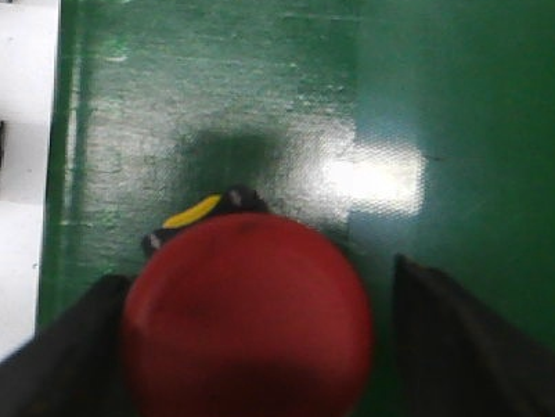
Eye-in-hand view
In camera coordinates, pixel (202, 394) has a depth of 10.6 centimetres.
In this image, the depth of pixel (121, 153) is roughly 17.7 centimetres.
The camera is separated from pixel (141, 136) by 17.7 centimetres.
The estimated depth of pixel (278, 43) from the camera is 17.6 centimetres.
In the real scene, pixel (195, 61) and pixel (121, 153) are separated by 3.1 centimetres, point to point.
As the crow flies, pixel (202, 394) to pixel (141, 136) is 8.8 centimetres.
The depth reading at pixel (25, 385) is 8.2 centimetres.
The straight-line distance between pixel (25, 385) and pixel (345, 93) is 11.8 centimetres.
